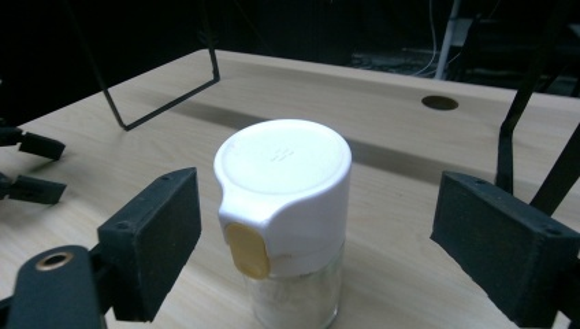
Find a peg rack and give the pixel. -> Not in the image
